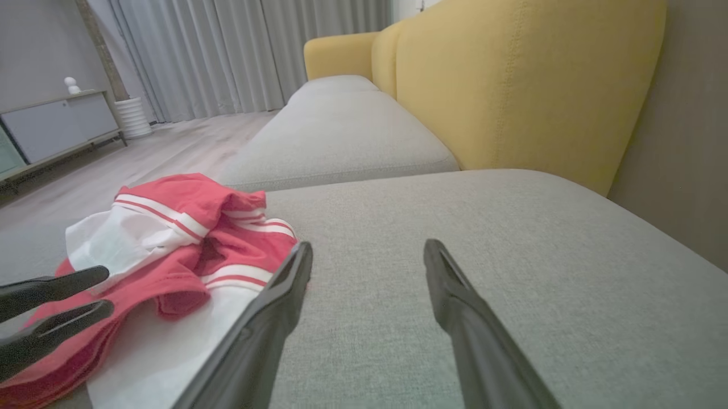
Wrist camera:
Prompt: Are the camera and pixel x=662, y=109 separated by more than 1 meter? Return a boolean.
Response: false

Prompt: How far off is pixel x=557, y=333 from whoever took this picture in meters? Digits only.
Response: 0.18

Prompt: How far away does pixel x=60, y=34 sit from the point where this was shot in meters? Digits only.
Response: 2.20

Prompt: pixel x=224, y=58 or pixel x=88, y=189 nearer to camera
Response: pixel x=88, y=189

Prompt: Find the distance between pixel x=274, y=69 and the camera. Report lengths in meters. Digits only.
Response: 3.23

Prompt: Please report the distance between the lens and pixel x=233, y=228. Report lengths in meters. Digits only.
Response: 0.25

